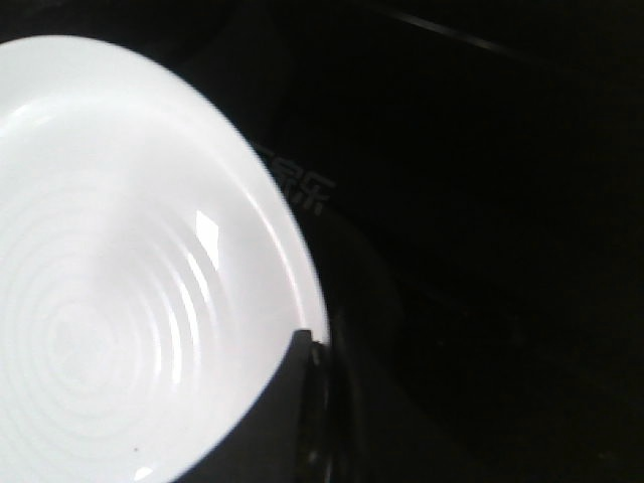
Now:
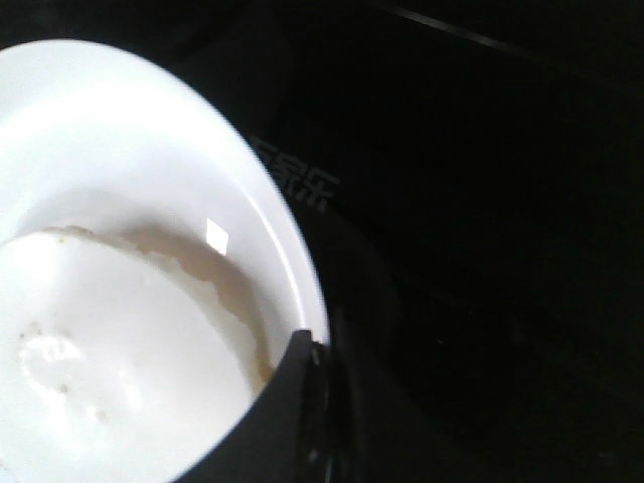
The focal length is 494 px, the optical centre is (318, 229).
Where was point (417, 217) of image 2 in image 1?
[411, 220]
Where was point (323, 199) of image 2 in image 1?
[319, 203]
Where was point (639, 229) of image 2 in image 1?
[629, 232]
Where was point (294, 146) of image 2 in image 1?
[290, 150]
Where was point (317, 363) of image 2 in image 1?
on the gripper
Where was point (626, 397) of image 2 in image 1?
[616, 398]
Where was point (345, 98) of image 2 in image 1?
[341, 102]
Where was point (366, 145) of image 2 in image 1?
[361, 149]
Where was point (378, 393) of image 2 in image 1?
on the gripper
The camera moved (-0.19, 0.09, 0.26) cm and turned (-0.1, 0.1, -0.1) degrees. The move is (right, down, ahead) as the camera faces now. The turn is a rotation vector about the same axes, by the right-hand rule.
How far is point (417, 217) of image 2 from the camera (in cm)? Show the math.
Same point in image 1: (411, 220)
Lens distortion: small
Without the rotation = (411, 220) rotated by (0.1, -0.1, 0.1) degrees = (410, 219)
Shift in x = 410 - 417 = -7 px, too small to triangulate
Depth by eye ≈ 18.3 cm
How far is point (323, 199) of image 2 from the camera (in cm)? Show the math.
Same point in image 1: (319, 203)
Lens distortion: small
Without the rotation = (319, 203) rotated by (0.1, -0.1, 0.1) degrees = (318, 202)
Shift in x = 318 - 323 = -5 px, too small to triangulate
Depth by eye ≈ 19.5 cm
